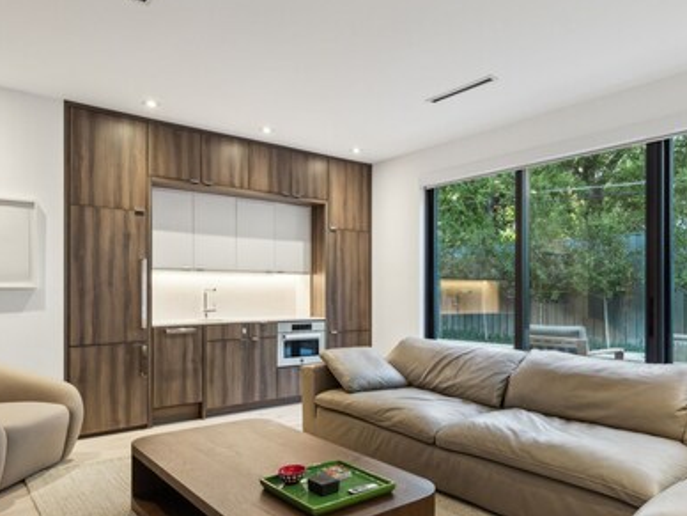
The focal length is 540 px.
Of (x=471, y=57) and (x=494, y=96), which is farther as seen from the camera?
(x=494, y=96)

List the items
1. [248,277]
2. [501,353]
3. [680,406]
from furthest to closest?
[248,277] → [501,353] → [680,406]

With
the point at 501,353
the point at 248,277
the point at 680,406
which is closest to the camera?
the point at 680,406

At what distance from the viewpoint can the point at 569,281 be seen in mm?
4333

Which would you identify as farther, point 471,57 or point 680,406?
point 471,57

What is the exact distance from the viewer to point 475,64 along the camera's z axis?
3592mm

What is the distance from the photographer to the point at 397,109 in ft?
14.7

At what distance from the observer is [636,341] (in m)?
3.82

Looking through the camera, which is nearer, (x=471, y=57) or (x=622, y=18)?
(x=622, y=18)

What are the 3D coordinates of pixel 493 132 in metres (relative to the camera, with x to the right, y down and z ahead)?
(1.38, -1.14, 4.94)

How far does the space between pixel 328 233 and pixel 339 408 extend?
98.7 inches

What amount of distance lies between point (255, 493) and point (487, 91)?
322 cm

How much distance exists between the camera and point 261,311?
19.3 feet

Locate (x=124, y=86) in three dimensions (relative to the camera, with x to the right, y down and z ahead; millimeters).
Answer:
(-1585, -1241, 4155)

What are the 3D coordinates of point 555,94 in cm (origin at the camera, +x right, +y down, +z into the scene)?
(160, -122, 406)

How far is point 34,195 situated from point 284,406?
9.50ft

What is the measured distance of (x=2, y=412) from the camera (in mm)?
3378

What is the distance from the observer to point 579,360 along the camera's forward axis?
323 centimetres

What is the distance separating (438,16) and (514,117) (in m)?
1.86

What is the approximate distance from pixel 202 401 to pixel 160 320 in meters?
0.88

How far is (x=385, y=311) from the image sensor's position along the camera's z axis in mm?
6015

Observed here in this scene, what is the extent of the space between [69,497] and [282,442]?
134 cm

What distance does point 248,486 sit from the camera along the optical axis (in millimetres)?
2221
